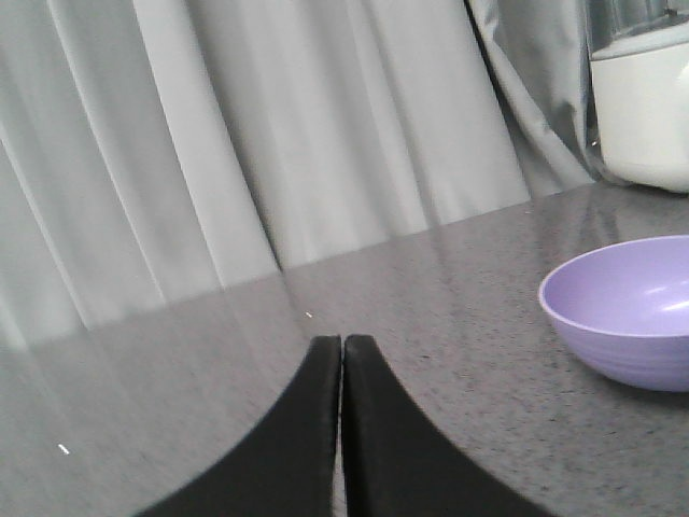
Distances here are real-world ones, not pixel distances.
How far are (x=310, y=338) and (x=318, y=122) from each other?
0.345 m

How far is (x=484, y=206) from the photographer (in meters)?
0.749

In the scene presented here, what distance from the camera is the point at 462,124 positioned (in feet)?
2.371

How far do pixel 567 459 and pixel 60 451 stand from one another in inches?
15.92

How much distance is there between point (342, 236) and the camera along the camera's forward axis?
775 mm

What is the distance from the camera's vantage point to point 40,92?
74.3 centimetres

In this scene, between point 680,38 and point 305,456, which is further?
point 680,38

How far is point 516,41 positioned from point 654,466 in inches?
24.22

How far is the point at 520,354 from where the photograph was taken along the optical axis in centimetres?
37.5

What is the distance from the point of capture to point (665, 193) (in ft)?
1.975

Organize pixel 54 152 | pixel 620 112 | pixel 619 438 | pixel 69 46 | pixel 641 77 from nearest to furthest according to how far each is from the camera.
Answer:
pixel 619 438
pixel 641 77
pixel 620 112
pixel 69 46
pixel 54 152

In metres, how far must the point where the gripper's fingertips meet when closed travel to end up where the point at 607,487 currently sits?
0.192

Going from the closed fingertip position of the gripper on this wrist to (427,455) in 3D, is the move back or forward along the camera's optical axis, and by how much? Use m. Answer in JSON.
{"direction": "back", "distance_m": 0.048}

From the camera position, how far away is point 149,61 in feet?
2.410

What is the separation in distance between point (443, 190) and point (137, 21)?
47.5cm

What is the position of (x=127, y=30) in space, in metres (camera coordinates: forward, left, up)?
(0.719, 0.289, 0.284)

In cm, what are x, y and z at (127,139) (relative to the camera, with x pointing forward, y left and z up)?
(74.4, 30.0, 14.2)

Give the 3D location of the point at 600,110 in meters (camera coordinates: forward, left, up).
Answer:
(0.635, -0.306, 0.156)

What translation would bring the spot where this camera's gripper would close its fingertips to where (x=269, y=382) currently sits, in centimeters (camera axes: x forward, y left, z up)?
(33.2, 6.2, -9.0)

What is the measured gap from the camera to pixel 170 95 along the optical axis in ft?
2.363

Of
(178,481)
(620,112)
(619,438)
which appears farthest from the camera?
(620,112)

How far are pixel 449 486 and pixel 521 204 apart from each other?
27.99 inches

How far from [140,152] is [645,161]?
2.089 feet

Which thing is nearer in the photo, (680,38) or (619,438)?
(619,438)

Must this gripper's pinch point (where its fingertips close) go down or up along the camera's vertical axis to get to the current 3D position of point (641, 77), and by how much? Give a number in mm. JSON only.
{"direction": "up", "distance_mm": 197}

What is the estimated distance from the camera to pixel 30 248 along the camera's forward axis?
0.802m

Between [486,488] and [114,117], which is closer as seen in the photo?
[486,488]
